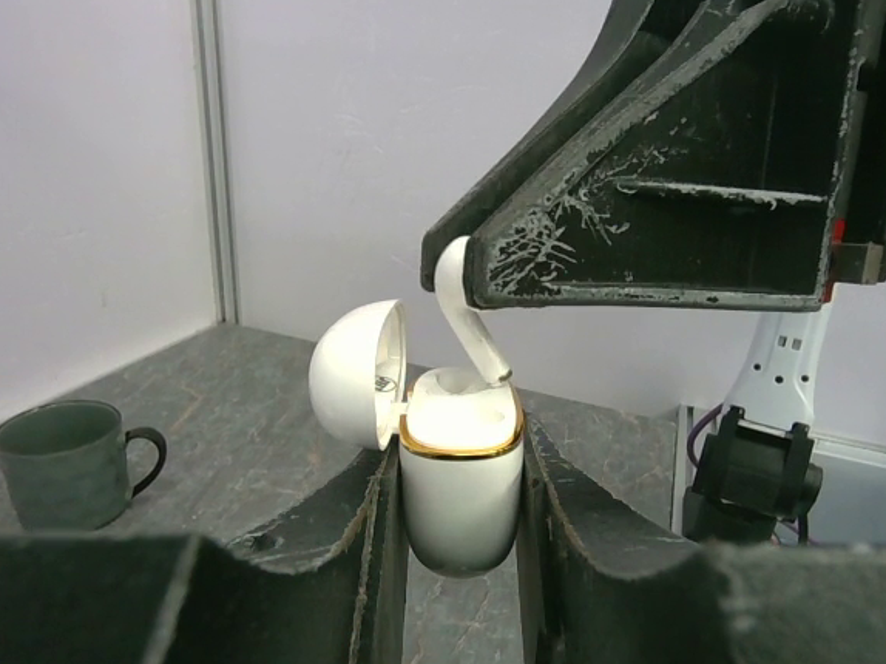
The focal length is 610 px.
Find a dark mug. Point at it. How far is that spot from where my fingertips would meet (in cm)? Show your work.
Where the fingertips would meet: pixel (466, 429), depth ≈ 14.9 cm
Dark mug: pixel (43, 462), depth ≈ 46.5 cm
Forward = object depth - fingertip depth = 46.5 - 14.9 = 31.6 cm
Right of the fingertips ≈ -33.2 cm
Down from the fingertips ≈ 6.6 cm
Total distance = √(forward² + right² + down²) = √(31.6² + (-33.2)² + 6.6²) = 46.3 cm
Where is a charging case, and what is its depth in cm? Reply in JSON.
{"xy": [456, 423], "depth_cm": 10.9}
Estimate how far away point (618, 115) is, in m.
0.116
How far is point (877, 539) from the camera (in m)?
0.595
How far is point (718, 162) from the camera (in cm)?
12.9
